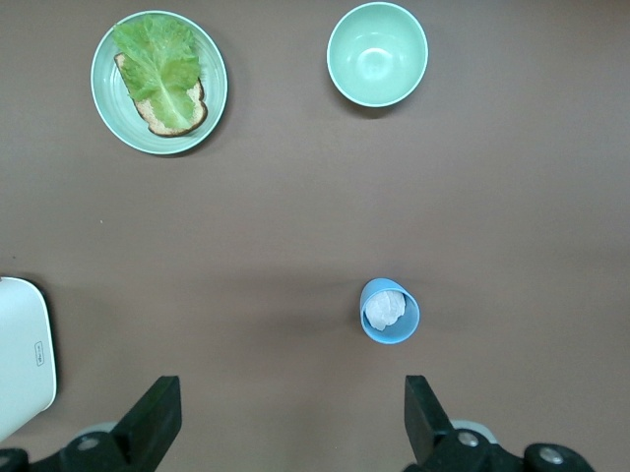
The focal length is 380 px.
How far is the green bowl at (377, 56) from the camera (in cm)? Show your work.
Actual size ≈ 13.6 cm
Opposite edges: (327, 54), (427, 54)
Apparent size = 427 - 327 = 100 px
Distance = focal length × actual size / apparent size = 380 × 13.6 / 100 = 51.7 cm
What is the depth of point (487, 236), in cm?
59.4
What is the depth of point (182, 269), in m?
0.62
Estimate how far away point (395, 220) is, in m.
0.59
